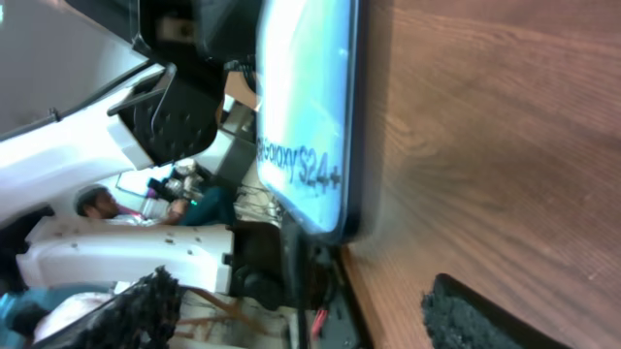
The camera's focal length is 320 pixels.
**More than 500 cm between the camera and point <100, 80>? Answer yes or no.**
no

**How far does the camera sit from point <550, 75>? Tell me briefly.**
Somewhere near 29.7 cm.

**Compare point <582, 116> with point <233, 174>: which one is closer to the camera? Tell me briefly.**
That would be point <582, 116>.

**Length of the straight line joining point <550, 75> and point <582, 116>? Tell me briefly.**
Approximately 6.0 cm.

